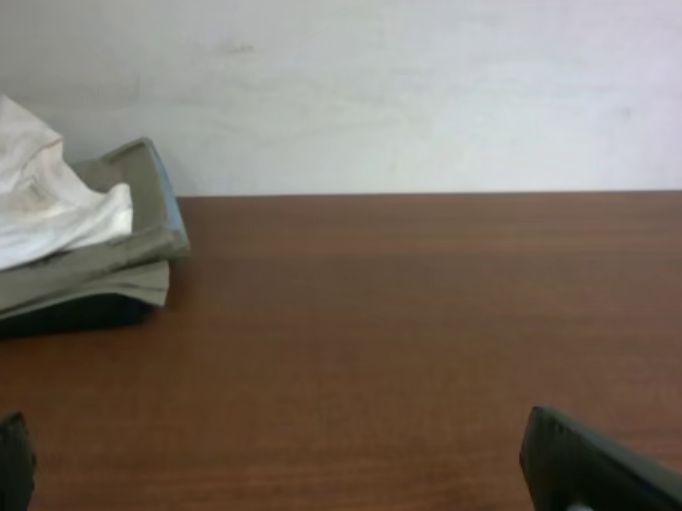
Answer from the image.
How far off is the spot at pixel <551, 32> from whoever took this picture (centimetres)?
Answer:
56.8 centimetres
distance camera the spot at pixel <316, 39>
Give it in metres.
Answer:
0.540 metres
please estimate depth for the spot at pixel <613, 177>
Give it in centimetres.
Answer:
66.7 centimetres
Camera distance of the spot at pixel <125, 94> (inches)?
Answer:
21.3 inches
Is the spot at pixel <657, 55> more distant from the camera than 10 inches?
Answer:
Yep
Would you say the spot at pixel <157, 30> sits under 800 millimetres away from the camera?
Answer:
Yep
